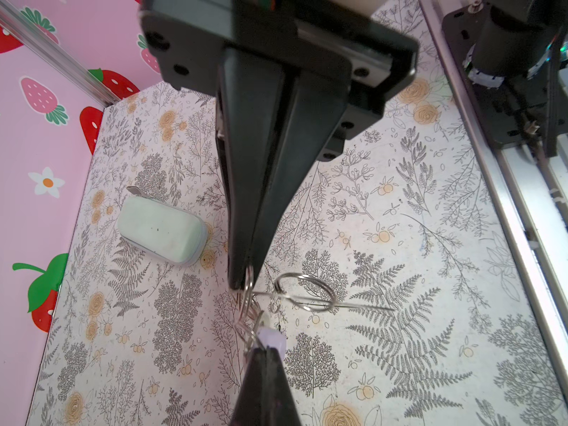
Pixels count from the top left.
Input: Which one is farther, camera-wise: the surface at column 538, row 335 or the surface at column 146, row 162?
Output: The surface at column 146, row 162
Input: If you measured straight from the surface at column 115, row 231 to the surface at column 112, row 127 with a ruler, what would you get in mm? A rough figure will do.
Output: 279 millimetres
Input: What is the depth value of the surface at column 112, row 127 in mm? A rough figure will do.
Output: 565 millimetres
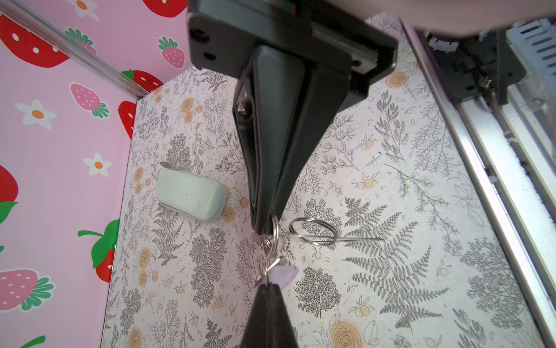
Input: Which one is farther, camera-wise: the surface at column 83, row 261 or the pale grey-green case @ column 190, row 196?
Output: The surface at column 83, row 261
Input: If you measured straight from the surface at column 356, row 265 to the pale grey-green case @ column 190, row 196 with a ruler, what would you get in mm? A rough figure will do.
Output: 295 millimetres
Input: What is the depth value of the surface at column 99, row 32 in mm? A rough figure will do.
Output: 507 millimetres
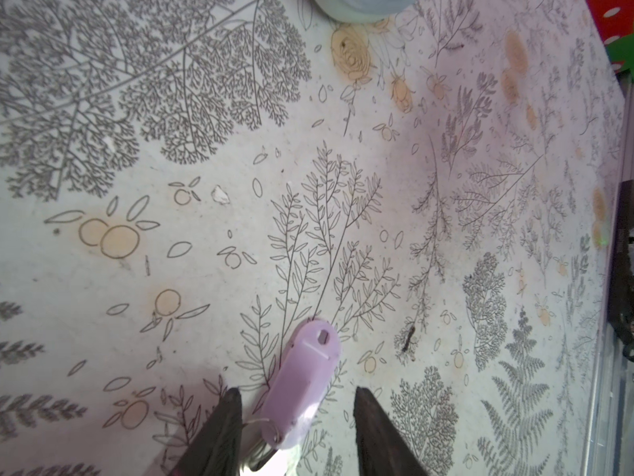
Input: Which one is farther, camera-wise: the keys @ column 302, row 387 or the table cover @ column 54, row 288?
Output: The keys
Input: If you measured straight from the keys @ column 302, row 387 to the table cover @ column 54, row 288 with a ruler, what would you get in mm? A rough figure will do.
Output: 88 millimetres
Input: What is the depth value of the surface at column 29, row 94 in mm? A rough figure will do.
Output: 77 millimetres
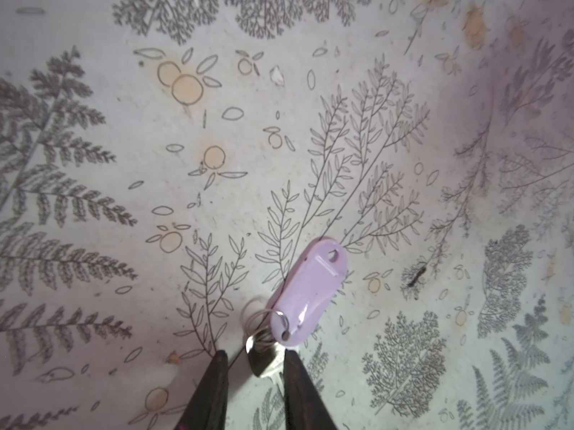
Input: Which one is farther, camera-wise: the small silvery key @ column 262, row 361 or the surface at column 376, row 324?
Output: The surface at column 376, row 324
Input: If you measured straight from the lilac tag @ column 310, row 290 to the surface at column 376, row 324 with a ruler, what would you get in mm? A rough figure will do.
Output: 45 millimetres
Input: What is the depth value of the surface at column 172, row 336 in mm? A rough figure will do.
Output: 85 millimetres
